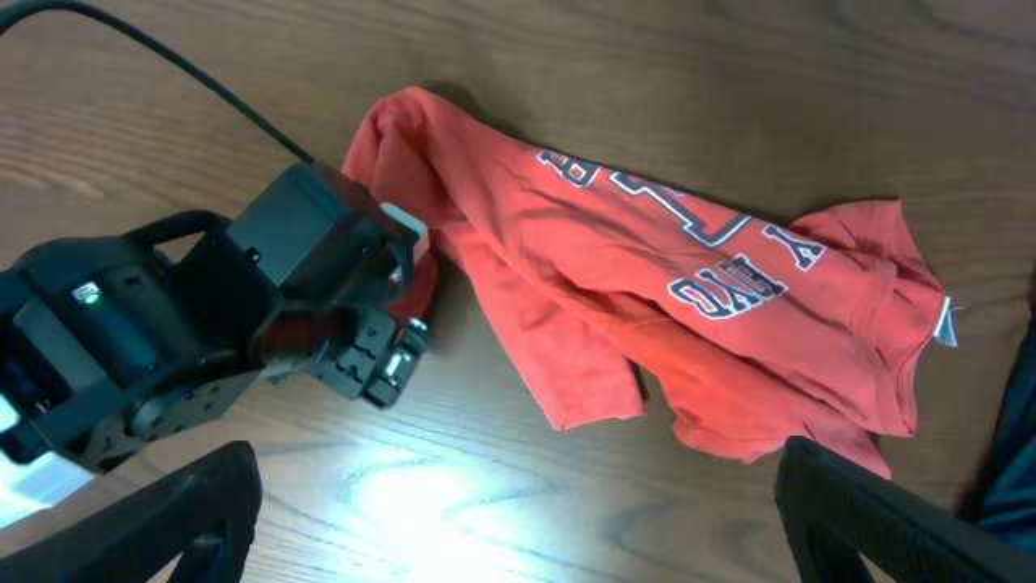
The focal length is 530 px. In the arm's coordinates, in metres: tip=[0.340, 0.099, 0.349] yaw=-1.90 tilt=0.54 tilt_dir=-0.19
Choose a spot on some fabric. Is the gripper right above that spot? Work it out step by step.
Fabric: pixel (774, 318)
Going straight down, the gripper lands at: (549, 376)
Gap right in the image ≈ 0.165 m
Gap up in the image ≈ 0.045 m
Image right, in the arm's axes = (cos(yaw), sin(yaw)) = (cos(-1.90), sin(-1.90)) = (-0.323, -0.946)
Image up, in the arm's axes = (-sin(yaw), cos(yaw)) = (0.946, -0.323)
Move = gap right × image right + gap up × image up = 0.165 × (-0.323, -0.946) + 0.045 × (0.946, -0.323) = (-0.011, -0.171) m
Target = tip + move = (0.340, 0.099) + (-0.011, -0.171) = (0.329, -0.072) m
Distance to move = √((-0.011)² + (-0.171)²) = 0.171 m
Lined up (within 0.02 m)? 0.171 ≥ 0.02, so no
